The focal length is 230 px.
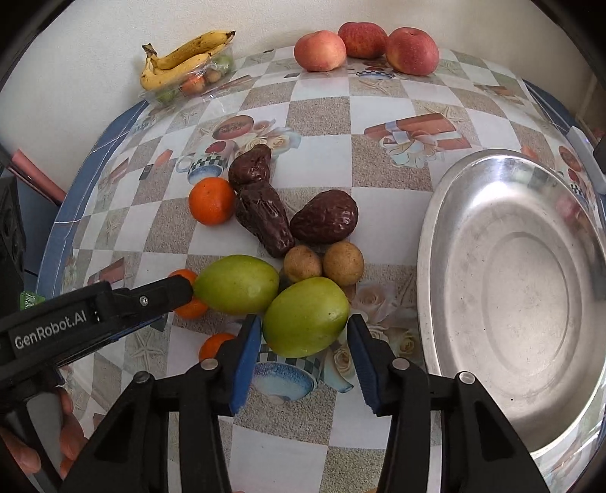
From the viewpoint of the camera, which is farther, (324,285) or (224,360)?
(324,285)

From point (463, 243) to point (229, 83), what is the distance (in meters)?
0.395

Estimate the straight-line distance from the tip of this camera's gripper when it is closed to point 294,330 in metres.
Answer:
0.019

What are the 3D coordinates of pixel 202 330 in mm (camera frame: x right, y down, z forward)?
(-73, 52, 155)

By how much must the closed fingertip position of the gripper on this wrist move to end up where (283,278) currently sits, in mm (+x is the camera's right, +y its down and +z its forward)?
(-13, -25, 26)

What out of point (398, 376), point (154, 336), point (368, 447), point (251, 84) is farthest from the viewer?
point (251, 84)

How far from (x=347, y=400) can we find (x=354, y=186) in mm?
151

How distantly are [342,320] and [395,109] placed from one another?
8.22 inches

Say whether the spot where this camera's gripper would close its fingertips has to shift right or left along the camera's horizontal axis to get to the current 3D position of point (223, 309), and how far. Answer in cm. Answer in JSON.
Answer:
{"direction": "left", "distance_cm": 4.7}

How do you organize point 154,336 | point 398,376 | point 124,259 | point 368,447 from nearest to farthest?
1. point 398,376
2. point 368,447
3. point 154,336
4. point 124,259

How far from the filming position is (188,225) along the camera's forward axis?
0.193m

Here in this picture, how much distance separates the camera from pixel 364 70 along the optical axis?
229 millimetres

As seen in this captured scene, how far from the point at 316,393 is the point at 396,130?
0.221 m

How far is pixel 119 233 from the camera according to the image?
21.9cm

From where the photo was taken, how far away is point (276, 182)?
187 millimetres

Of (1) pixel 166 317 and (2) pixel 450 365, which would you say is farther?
(1) pixel 166 317

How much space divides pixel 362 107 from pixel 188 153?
0.201 metres

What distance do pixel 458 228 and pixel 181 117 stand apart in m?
0.380

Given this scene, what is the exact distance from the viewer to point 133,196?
0.773 feet

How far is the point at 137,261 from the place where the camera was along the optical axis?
0.640 ft

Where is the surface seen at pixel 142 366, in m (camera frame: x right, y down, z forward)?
(-0.142, 0.094, 0.156)

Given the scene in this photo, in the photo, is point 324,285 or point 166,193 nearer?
point 324,285

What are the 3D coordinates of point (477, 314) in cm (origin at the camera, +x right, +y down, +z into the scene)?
(11.6, 3.5, 11.9)

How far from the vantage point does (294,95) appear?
0.221m

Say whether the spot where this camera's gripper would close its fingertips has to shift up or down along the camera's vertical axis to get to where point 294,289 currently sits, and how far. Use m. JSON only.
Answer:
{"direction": "up", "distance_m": 0.022}

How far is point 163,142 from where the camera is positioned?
25.8 cm

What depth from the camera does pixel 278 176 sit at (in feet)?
0.619
